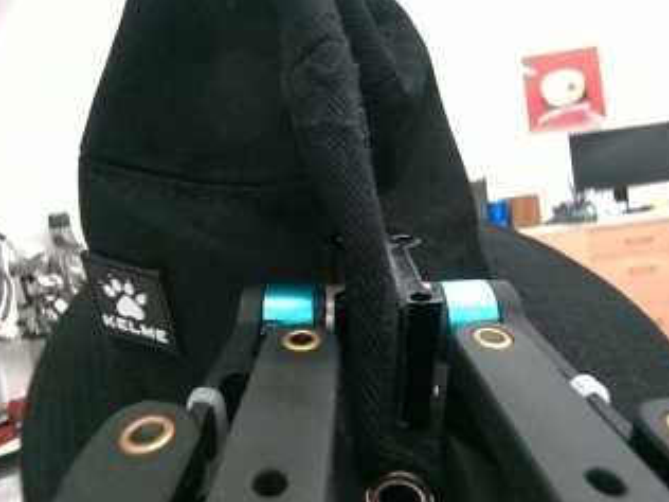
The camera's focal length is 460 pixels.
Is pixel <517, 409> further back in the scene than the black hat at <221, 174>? no
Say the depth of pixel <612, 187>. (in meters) 2.72
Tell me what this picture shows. It shows a gripper with dark arms and shiny blue parts holding a black Kelme hat by its fabric in a white-walled room.
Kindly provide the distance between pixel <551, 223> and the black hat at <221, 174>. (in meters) 2.66
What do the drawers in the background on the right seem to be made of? They seem to be made of light-coloured wood.
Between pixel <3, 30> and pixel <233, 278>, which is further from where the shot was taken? pixel <3, 30>
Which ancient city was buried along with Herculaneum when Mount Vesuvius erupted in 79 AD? Pompeii
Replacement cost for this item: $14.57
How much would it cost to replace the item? Replacing it would cost $14.57.
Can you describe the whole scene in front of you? A black bucket hat fills most of the view, with the dark jaws of a gripper pinching a fold of its fabric. Behind it is a bright room with white walls, a red picture, a dark monitor on a wooden unit with drawers, and some metallic clutter on the left.
